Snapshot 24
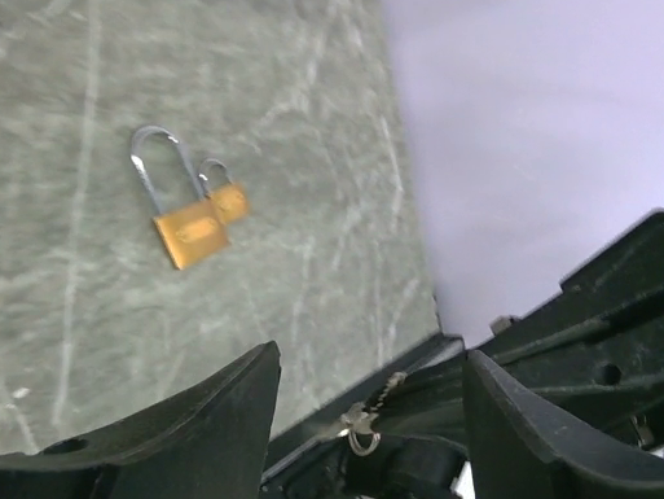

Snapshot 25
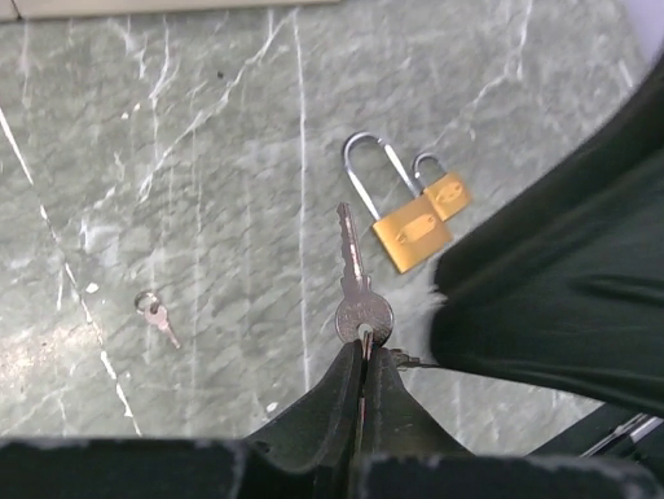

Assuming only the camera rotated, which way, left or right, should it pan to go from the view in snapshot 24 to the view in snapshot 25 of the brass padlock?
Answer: Left
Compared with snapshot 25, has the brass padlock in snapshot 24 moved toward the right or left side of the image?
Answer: Left
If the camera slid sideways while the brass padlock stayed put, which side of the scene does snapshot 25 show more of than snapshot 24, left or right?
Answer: Left
